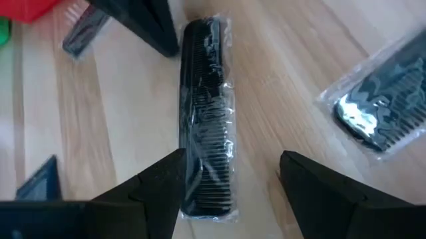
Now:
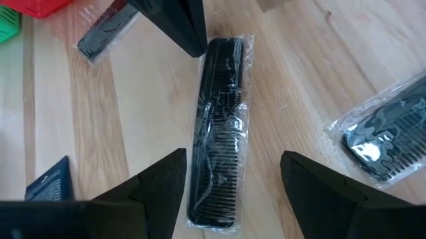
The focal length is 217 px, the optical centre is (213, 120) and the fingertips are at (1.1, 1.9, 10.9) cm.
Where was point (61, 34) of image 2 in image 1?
[48, 35]
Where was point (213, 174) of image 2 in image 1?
[202, 160]
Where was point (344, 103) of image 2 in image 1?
[333, 72]
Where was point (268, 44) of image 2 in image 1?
[247, 18]
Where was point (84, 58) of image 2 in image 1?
[69, 57]
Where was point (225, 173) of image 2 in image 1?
[215, 158]
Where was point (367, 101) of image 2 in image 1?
[358, 67]
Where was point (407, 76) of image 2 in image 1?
[401, 34]
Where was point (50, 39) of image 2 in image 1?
[37, 42]
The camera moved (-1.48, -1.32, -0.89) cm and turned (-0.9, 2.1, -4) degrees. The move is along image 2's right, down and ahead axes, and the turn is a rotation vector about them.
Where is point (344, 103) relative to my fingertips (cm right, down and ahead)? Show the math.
Same point in image 1: (333, 72)
Lens distortion: small
Corrected for the turn = (333, 72) rotated by (0.9, -2.1, 4) degrees = (326, 77)
Parallax in y = 77 − 103 = -26 px
Pixels from centre = 77 − 120 = -43 px
Depth = (focal length × move down − pixels from centre × move ahead) / parallax = (217 × (-1.32) − (-43) × (-0.89)) / (-26) = (-286.44 − 38.27) / (-26) = -324.71 / (-26) = 12.5 cm
Right of the camera = (x − centre x) × depth / focal length = (344 − 213) × 12.5 / 217 = 7.5 cm
Down from the camera = (y − centre y) × depth / focal length = (103 − 120) × 12.5 / 217 = -1.0 cm
Offset = (right, down, depth) − fingertips = (7.5, -1.0, 12.5) − (1.1, 1.9, 10.9) = (6.4, -2.9, 1.6) cm
Between the fingers? no
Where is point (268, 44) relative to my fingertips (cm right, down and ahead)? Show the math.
Same point in image 1: (247, 18)
Lens distortion: small
Corrected for the turn = (247, 18) rotated by (0.9, -2.1, 4) degrees = (246, 17)
Parallax in y = 17 − 44 = -27 px
Pixels from centre = 17 − 120 = -103 px
Depth = (focal length × move down − pixels from centre × move ahead) / parallax = (217 × (-1.32) − (-103) × (-0.89)) / (-27) = (-286.44 − 91.67) / (-27) = -378.11 / (-27) = 14.0 cm
Right of the camera = (x − centre x) × depth / focal length = (268 − 213) × 14.0 / 217 = 3.5 cm
Down from the camera = (y − centre y) × depth / focal length = (44 − 120) × 14.0 / 217 = -4.9 cm
Offset = (right, down, depth) − fingertips = (3.5, -4.9, 14.0) − (1.1, 1.9, 10.9) = (2.4, -6.8, 3.1) cm
Between the fingers? no
